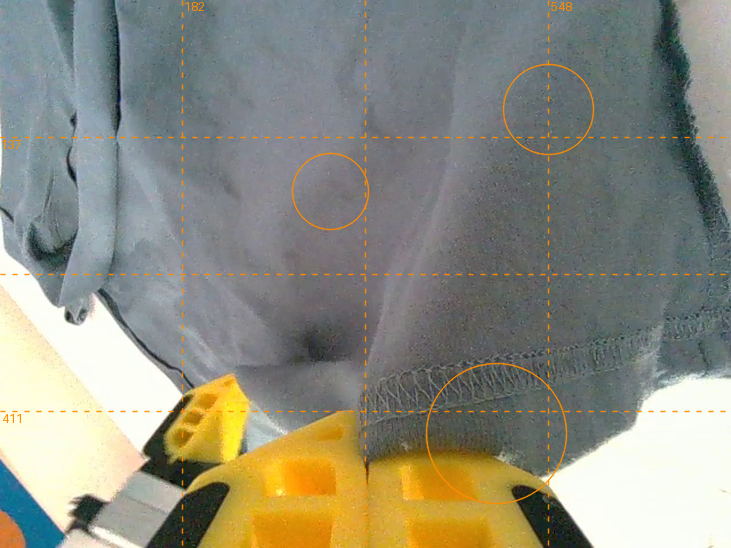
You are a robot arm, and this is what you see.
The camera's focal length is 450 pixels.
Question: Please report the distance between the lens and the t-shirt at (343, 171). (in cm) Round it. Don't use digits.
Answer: Twenty-two centimetres

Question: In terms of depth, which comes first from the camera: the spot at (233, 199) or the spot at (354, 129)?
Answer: The spot at (354, 129)

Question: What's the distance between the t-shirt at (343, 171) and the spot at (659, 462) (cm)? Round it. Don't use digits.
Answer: Twenty centimetres

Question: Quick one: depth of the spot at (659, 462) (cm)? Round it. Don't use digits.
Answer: Twenty centimetres

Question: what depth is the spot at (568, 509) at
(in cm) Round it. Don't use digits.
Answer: Twenty-five centimetres

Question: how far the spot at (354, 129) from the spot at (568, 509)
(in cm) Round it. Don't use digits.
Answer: Twenty-four centimetres

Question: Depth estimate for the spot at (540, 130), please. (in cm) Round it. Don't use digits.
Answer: Eleven centimetres

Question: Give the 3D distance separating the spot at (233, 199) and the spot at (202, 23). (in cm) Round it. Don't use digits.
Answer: Nine centimetres

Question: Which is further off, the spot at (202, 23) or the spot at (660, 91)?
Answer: The spot at (202, 23)

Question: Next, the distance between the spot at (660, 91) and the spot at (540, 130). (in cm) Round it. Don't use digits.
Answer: Six centimetres

